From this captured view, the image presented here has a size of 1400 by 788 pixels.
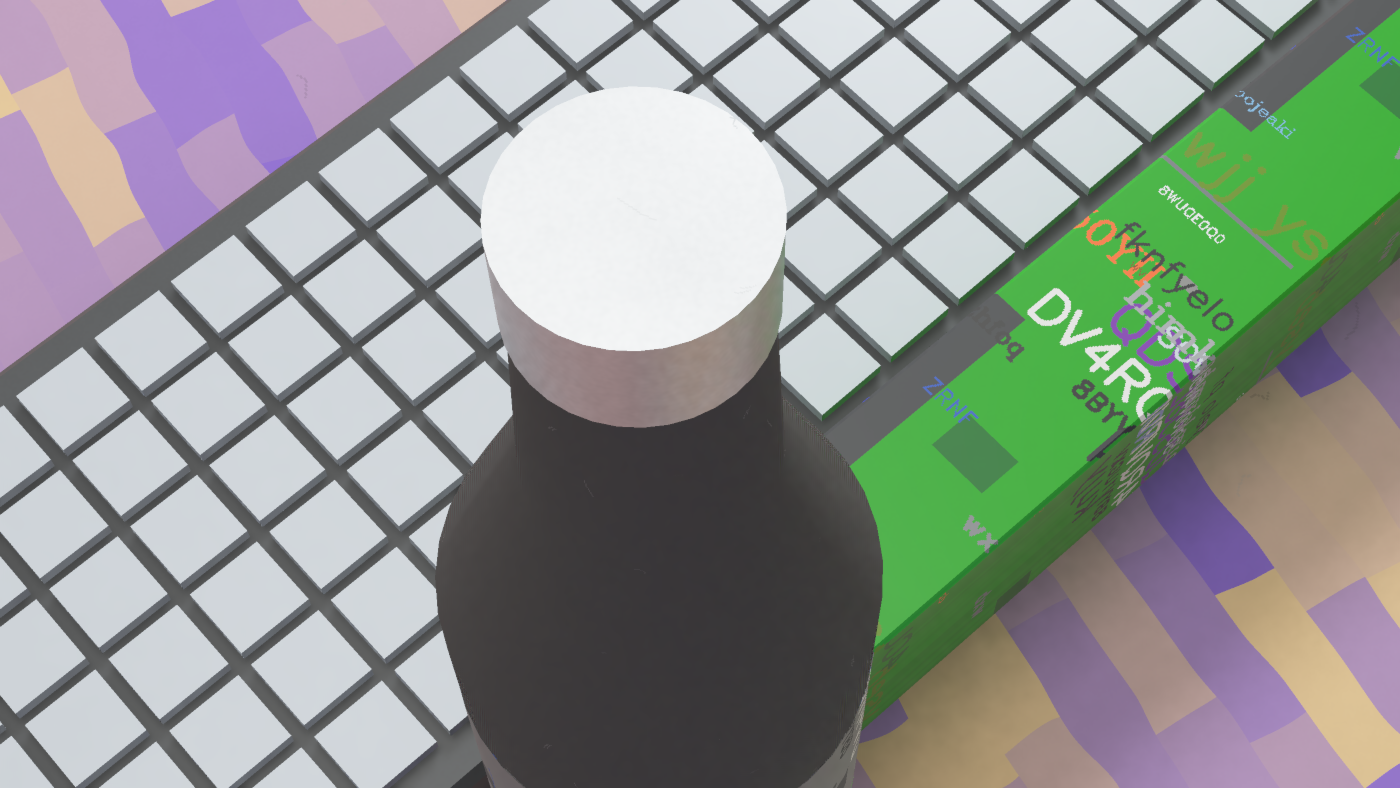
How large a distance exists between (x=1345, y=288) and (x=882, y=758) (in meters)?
0.135

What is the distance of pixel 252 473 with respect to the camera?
45.1 cm

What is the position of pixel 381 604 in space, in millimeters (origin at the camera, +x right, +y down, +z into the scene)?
(-60, 40, 438)

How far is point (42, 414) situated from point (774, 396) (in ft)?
0.804

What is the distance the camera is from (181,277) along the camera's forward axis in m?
0.470

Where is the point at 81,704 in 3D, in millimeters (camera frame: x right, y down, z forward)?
(-115, 58, 430)

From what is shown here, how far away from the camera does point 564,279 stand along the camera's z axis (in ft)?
0.736

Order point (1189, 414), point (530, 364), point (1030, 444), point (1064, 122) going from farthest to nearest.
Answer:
point (1064, 122)
point (1189, 414)
point (1030, 444)
point (530, 364)

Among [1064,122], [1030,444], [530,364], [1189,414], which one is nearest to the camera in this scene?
[530,364]

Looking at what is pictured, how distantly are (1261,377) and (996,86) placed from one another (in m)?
0.082

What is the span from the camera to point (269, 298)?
0.469 metres

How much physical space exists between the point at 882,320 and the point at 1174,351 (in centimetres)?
6.2

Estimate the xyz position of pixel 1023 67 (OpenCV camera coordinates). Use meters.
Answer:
(0.068, -0.069, 0.490)

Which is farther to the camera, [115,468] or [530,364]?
[115,468]

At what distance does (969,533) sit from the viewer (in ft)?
1.357

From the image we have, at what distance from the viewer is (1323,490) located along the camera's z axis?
465mm

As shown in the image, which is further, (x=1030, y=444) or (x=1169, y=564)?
(x=1169, y=564)

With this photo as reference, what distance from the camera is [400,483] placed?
44.9 cm

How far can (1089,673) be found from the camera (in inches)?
17.66

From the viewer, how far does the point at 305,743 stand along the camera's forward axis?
1.409 feet

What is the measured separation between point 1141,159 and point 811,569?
22.4 cm

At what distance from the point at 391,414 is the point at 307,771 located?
0.073 metres
